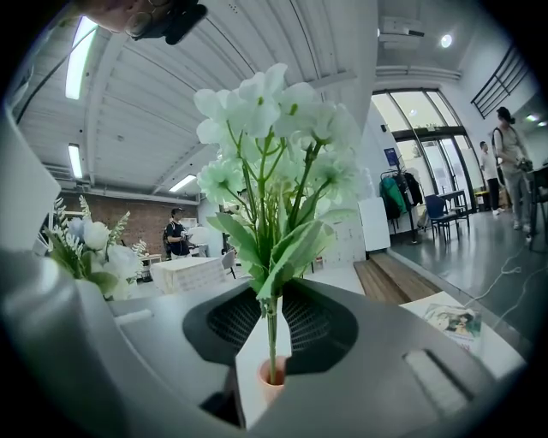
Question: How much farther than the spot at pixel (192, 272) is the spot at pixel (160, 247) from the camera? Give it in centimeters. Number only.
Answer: 215.6

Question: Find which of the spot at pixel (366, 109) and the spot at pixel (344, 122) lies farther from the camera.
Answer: spot at pixel (366, 109)

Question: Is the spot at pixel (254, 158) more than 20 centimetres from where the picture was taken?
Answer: No.

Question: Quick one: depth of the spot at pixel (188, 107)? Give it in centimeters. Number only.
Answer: 133.5

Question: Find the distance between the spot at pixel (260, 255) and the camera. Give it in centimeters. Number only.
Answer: 10.0

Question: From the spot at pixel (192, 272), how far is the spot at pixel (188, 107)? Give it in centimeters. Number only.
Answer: 218.8

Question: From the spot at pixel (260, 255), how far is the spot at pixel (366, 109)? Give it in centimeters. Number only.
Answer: 277.4

